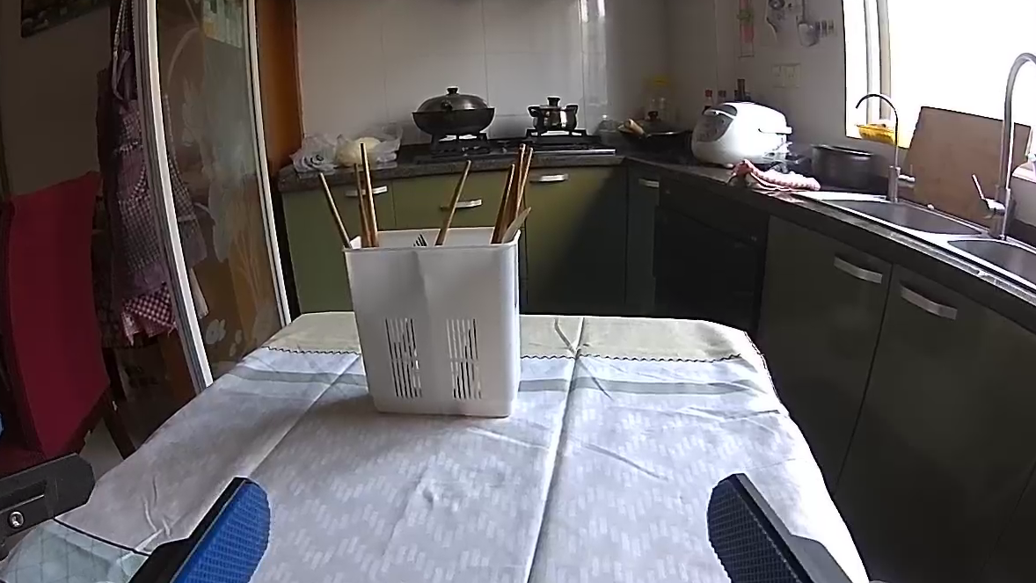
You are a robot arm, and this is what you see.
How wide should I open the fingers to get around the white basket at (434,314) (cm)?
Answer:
14.0 centimetres
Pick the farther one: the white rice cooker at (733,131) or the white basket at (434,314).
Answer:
the white rice cooker
